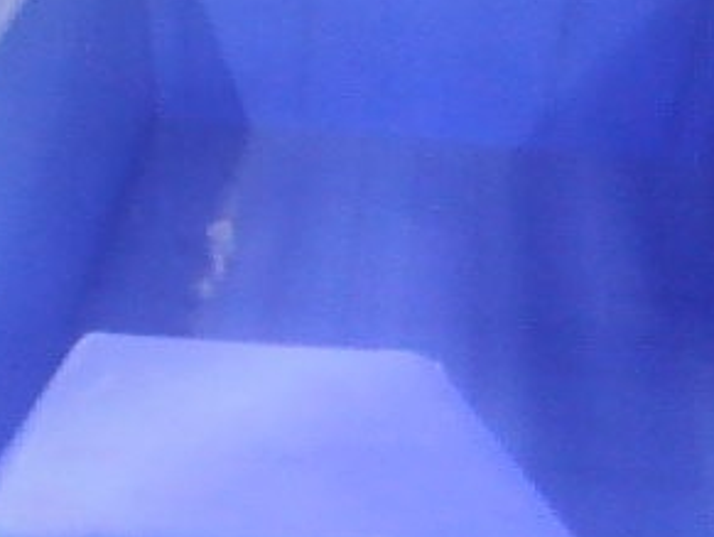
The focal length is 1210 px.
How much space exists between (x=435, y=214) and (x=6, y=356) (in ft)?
0.85

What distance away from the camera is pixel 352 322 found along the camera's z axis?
1.873 ft

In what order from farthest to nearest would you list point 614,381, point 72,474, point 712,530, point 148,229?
point 148,229, point 614,381, point 712,530, point 72,474

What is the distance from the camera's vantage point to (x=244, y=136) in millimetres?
686

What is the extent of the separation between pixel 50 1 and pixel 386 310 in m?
0.21

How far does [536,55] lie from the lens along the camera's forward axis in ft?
2.17

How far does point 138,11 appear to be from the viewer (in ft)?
2.08

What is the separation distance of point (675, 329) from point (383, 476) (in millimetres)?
516

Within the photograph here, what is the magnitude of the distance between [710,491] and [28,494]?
0.46 m

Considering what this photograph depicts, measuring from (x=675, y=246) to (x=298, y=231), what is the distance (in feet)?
0.62

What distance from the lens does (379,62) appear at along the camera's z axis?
0.67 meters

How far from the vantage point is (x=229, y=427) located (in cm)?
9.6

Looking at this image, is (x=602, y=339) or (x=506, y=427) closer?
(x=506, y=427)

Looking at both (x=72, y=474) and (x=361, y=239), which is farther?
(x=361, y=239)

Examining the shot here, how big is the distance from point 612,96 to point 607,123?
0.053 ft

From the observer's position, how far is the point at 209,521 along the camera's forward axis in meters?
0.08

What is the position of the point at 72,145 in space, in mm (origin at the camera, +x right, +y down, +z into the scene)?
(-126, -55, 534)

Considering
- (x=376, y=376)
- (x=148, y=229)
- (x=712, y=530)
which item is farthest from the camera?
(x=148, y=229)

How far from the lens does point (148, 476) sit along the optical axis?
0.278ft

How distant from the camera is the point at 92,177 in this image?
1.863ft

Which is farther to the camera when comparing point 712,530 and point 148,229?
point 148,229

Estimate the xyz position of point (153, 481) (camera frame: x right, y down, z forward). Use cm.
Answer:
(-1.4, 1.5, 8.4)

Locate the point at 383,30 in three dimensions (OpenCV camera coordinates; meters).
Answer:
(0.014, -0.126, 0.658)
